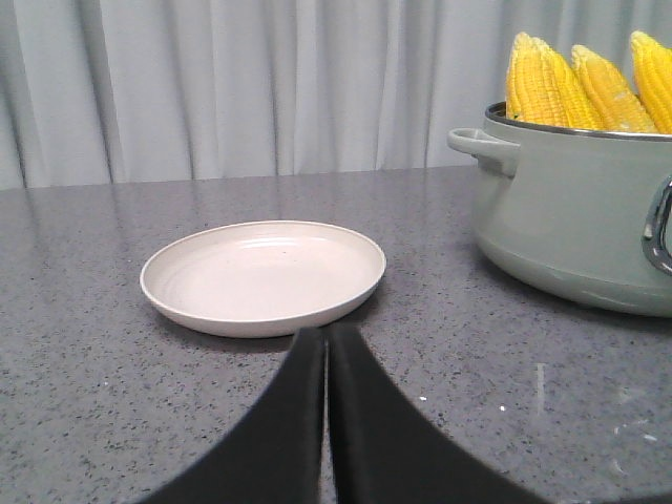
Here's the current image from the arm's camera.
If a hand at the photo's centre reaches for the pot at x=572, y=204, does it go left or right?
Right
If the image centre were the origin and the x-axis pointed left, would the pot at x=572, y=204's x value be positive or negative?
Negative
